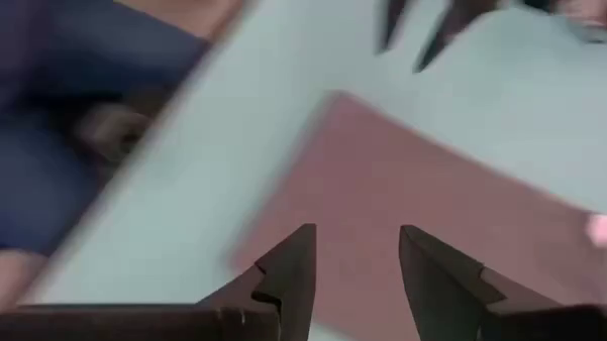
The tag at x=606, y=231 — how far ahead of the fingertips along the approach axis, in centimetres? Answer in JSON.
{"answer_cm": 25.0}
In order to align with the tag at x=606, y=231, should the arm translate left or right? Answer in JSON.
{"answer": "right"}
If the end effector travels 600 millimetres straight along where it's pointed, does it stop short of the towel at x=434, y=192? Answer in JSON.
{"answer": false}
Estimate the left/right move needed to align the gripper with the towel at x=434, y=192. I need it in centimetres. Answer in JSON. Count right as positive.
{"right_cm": 11.6}
